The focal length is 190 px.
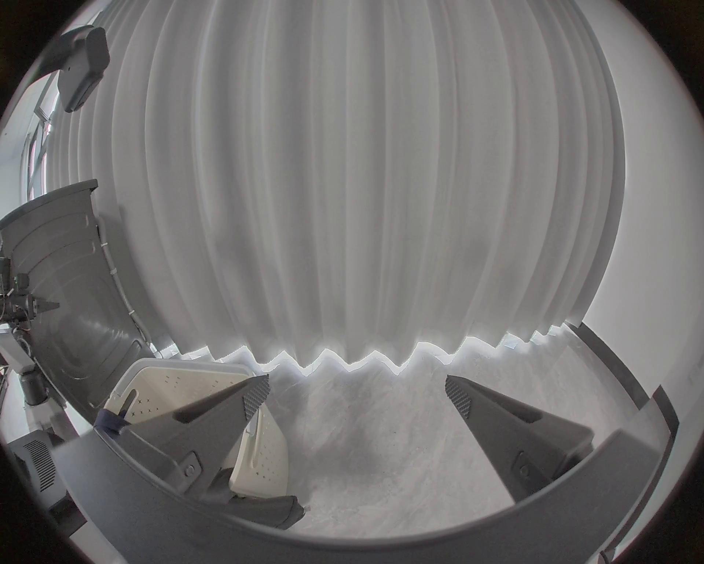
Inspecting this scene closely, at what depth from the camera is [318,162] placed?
1.504 ft

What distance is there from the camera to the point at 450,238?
565mm

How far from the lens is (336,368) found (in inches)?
29.61

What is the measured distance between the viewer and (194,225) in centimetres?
52.0

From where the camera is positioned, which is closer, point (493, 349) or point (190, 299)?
point (190, 299)

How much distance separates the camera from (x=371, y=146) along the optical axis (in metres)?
0.41

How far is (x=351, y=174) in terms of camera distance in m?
0.43

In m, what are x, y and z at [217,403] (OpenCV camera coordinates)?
(-0.055, 0.050, 0.060)

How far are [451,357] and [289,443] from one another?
72.9cm

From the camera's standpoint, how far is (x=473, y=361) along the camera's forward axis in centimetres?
73.3

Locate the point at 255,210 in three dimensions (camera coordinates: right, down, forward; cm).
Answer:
(-28.7, -21.1, 50.9)

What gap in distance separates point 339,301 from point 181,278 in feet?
1.89

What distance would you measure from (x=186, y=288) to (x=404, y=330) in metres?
0.81

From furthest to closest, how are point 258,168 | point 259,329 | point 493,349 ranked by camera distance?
1. point 493,349
2. point 259,329
3. point 258,168

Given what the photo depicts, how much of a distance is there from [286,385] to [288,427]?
0.17 metres

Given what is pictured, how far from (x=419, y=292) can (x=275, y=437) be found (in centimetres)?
56.7

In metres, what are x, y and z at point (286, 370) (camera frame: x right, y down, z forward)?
(-0.274, 0.372, 0.733)

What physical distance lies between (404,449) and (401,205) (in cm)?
72.4

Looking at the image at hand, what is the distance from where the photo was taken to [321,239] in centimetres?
55.1

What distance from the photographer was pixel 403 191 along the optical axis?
481 mm

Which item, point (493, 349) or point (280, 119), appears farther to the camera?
point (493, 349)

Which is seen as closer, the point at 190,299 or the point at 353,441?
the point at 353,441

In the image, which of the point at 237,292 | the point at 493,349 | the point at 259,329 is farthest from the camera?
the point at 493,349
